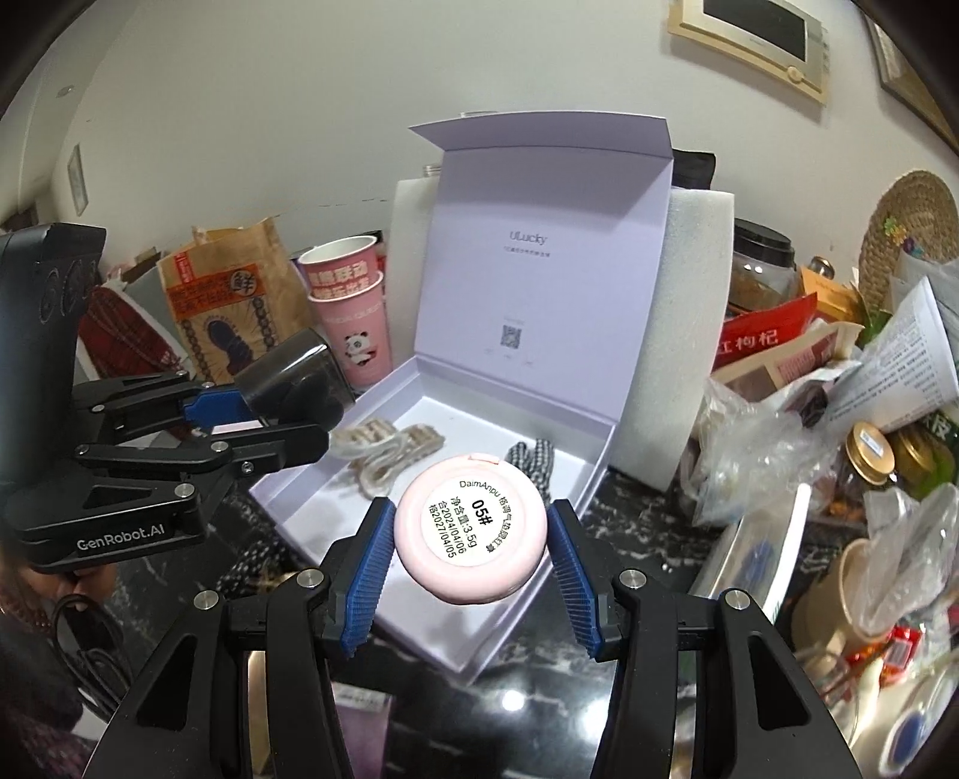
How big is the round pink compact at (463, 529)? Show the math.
True size ≈ 4.6 cm
Opposite edges: (395, 540), (545, 518)
Apparent size = √((545 - 395)² + (540 - 518)²) = 152 px
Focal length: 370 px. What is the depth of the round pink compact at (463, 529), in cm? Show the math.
Distance = focal length · true size / apparent size = 370 · 4.6 / 152 = 11.2 cm
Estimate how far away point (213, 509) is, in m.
0.094
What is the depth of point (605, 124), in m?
0.193
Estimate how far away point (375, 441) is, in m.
0.297
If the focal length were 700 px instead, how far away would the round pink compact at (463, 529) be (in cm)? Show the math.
Distance = focal length · true size / apparent size = 700 · 4.6 / 152 = 21.2 cm
